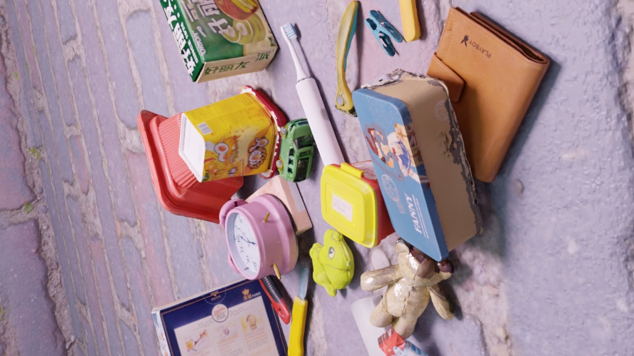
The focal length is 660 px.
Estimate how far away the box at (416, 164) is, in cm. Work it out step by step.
Opposite edges: (392, 72), (448, 255)
Real span across the view ≈ 18.2 cm
Span in pixels = √((448 - 392)² + (255 - 72)²) = 191 px
Distance = focal length · real span / span in pixels = 660 · 18.2 / 191 = 62.9 cm
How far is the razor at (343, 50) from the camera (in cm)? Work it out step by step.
Opposite edges: (349, 2), (345, 113)
Real span across the view ≈ 12.6 cm
Span in pixels = √((349 - 345)² + (113 - 2)²) = 111 px
Distance = focal length · real span / span in pixels = 660 · 12.6 / 111 = 74.9 cm
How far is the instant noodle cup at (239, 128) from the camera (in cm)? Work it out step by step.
Opposite edges: (180, 123), (286, 123)
Real span across the view ≈ 15.0 cm
Span in pixels = 286 - 180 = 106 px
Distance = focal length · real span / span in pixels = 660 · 15.0 / 106 = 93.4 cm
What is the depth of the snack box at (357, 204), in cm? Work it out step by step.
Opposite edges: (367, 161), (367, 247)
Real span across the view ≈ 9.5 cm
Span in pixels = 247 - 161 = 86 px
Distance = focal length · real span / span in pixels = 660 · 9.5 / 86 = 72.9 cm
